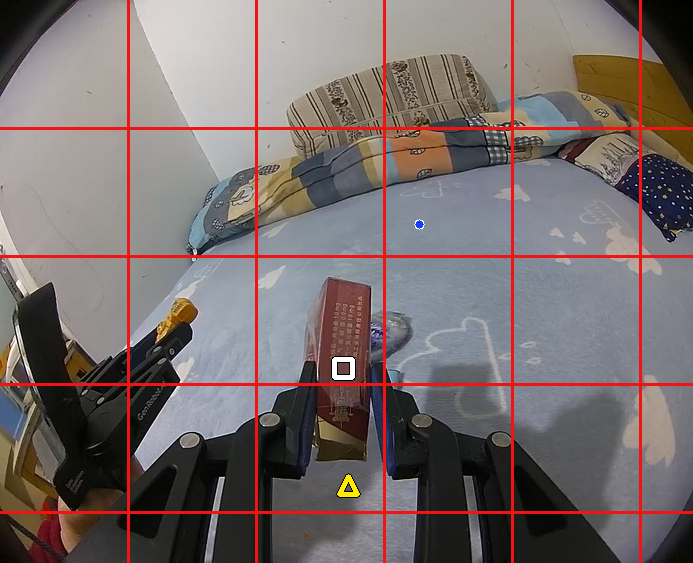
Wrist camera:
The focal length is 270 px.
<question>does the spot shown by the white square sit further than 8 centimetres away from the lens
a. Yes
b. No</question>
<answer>a</answer>
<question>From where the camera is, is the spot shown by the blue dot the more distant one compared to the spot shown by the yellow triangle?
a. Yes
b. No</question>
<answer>a</answer>
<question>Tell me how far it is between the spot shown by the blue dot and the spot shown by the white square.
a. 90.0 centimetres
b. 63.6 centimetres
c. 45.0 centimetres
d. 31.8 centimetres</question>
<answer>c</answer>
